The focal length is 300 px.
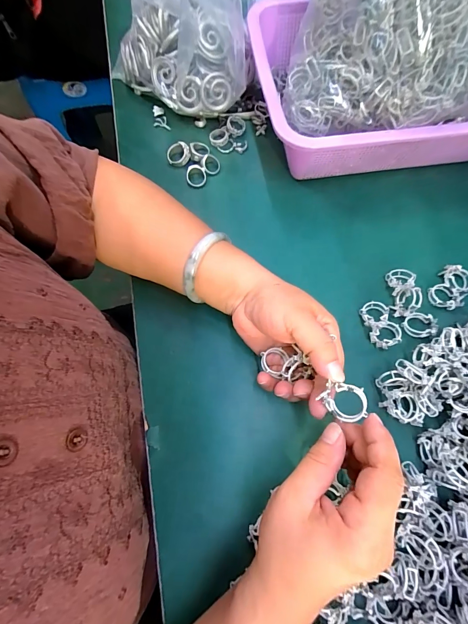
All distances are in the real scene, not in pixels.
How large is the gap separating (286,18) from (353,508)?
50.1cm

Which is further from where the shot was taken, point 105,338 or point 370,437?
point 105,338

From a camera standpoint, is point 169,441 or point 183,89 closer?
point 169,441

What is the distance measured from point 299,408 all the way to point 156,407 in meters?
0.134

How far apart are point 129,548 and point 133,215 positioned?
255mm

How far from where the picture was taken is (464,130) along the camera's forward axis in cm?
29.7

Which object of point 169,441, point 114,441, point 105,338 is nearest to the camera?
point 114,441

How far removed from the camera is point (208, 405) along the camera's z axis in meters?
0.287

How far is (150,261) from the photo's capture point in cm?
28.1

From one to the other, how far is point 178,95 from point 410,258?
0.335 metres

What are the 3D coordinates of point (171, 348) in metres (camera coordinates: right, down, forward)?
(-0.061, 0.038, 0.307)

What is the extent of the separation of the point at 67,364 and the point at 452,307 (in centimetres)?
35.2

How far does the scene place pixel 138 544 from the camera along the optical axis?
20.2 centimetres

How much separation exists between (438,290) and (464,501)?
0.660 ft

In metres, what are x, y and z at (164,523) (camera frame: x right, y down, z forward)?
(-0.057, 0.178, 0.252)

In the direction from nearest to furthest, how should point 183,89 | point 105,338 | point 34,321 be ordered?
point 34,321 < point 105,338 < point 183,89

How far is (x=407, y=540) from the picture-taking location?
9.06 inches

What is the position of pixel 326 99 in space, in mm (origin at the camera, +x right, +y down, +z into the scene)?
(92, -208, 303)

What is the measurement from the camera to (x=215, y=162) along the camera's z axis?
14.84 inches

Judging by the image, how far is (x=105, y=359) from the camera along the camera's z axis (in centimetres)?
22.9

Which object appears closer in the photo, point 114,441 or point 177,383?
point 114,441

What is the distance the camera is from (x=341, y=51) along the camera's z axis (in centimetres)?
30.0

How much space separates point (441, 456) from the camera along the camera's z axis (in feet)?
0.808
